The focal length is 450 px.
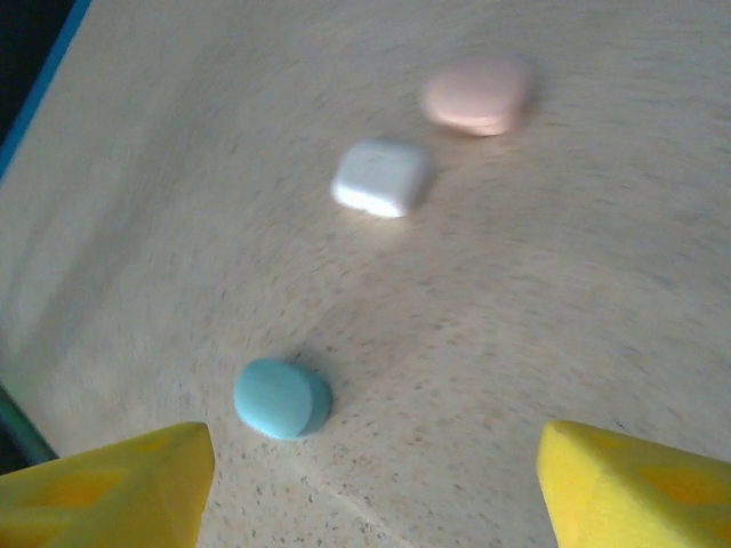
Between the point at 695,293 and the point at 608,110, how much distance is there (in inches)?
4.14

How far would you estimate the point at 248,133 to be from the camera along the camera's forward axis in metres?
0.366

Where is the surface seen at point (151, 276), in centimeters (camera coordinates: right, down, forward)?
(-18.3, -0.2, 37.7)

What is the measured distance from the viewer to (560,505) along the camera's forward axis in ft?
0.274

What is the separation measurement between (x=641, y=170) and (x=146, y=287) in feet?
1.194

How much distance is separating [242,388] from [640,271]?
0.733 ft

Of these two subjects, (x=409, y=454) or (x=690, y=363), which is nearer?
(x=690, y=363)

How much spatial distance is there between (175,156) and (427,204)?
259 millimetres

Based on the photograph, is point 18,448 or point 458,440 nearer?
point 458,440

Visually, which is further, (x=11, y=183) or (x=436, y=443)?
(x=11, y=183)

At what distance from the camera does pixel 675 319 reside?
197 mm

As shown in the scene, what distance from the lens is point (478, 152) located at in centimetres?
26.4

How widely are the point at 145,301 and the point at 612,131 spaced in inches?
14.06

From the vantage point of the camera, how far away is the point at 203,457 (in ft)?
0.294

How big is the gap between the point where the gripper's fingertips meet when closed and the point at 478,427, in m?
0.148

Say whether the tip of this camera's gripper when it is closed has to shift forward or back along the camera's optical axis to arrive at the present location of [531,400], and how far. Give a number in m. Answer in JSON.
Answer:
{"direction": "forward", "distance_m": 0.123}

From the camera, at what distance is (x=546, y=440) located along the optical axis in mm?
89

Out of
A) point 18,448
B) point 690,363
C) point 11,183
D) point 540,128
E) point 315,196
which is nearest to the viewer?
point 690,363

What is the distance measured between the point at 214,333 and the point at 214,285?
3.7cm

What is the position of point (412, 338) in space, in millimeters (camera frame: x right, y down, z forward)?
(26, 34, 253)

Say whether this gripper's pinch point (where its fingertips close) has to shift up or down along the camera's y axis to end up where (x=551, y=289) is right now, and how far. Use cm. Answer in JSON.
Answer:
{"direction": "up", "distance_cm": 2.9}

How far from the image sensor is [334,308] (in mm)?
283

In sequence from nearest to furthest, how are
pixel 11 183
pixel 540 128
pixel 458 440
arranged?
1. pixel 458 440
2. pixel 540 128
3. pixel 11 183

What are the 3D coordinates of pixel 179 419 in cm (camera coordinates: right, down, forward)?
(-13.5, 10.2, 32.0)

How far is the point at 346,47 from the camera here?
0.339m

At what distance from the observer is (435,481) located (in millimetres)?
227

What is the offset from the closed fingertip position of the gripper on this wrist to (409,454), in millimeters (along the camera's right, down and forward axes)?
(21, 59, 144)
